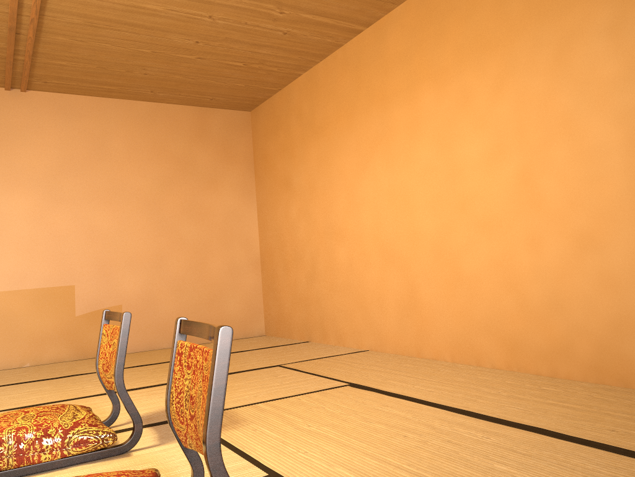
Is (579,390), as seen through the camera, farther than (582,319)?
No

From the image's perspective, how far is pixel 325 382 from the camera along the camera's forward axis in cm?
323

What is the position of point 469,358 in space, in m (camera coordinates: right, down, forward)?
(0.96, 0.69, 3.47)

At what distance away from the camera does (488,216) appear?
3.29m

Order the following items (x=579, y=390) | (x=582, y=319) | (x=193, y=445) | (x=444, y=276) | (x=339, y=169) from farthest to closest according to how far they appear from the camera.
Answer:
(x=339, y=169) > (x=444, y=276) > (x=582, y=319) > (x=579, y=390) > (x=193, y=445)

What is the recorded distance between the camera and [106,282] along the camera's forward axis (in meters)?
5.26

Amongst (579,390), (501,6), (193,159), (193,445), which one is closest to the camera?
(193,445)

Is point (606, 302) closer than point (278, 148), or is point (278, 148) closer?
point (606, 302)

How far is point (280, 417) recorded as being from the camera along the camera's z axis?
253 cm

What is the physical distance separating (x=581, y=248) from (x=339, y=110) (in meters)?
2.46

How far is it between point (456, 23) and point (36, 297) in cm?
415

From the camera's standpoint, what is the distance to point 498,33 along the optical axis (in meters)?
3.17

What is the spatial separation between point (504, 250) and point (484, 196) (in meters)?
0.36

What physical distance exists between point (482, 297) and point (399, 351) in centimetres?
93

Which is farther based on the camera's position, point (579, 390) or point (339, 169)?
point (339, 169)

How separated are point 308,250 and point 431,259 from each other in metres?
1.68

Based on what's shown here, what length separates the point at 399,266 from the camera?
402 cm

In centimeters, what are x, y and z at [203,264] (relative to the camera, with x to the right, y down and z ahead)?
(-119, 15, 577)

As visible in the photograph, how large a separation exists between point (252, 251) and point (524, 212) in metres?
3.54

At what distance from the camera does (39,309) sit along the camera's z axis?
16.3 ft

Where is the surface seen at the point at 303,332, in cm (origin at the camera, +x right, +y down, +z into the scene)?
(-13, 80, 531)

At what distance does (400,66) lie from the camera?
12.9ft

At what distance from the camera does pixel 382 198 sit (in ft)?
13.7
